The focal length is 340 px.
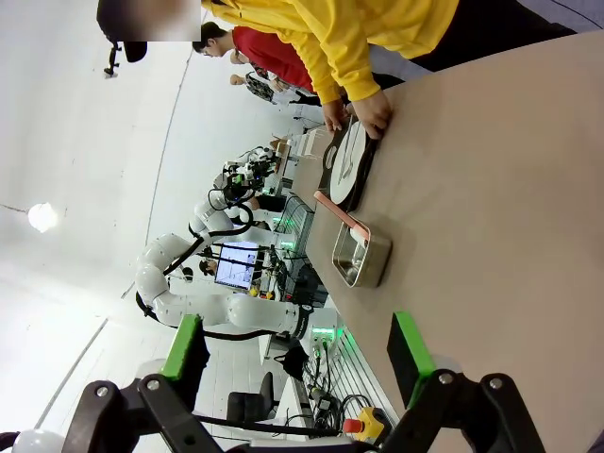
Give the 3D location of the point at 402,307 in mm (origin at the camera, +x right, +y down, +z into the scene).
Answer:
(174, 130, 571)

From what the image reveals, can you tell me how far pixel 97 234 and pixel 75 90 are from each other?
205.2 cm

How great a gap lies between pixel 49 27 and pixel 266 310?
498.9 centimetres

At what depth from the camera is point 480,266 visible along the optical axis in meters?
0.408

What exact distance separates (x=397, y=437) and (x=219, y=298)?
1.123m

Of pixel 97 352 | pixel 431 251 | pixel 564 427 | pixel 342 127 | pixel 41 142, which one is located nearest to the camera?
pixel 564 427

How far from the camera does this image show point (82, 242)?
421.7 cm

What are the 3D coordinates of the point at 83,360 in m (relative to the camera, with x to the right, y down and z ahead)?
(-2.215, 1.285, 2.779)

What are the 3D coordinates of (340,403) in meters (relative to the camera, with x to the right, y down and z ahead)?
(0.121, 0.556, 1.015)

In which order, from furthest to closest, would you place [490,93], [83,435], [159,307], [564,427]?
[159,307], [490,93], [564,427], [83,435]

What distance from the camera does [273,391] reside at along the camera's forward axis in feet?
10.631

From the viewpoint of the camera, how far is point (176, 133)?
4.142 m

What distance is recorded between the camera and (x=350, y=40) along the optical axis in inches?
27.27

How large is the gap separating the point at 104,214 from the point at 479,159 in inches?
189.70

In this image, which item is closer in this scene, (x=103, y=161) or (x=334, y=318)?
(x=334, y=318)

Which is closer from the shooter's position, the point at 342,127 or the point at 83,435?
the point at 83,435

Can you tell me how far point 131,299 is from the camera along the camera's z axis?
401.1 centimetres

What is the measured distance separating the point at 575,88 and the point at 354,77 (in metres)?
0.547

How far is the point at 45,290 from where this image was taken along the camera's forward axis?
343.6cm

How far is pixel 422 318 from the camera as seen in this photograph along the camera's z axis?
0.505 meters

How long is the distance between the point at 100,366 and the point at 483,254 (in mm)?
3547

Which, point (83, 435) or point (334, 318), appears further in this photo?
point (334, 318)

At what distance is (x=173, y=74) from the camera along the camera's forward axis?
3885 millimetres
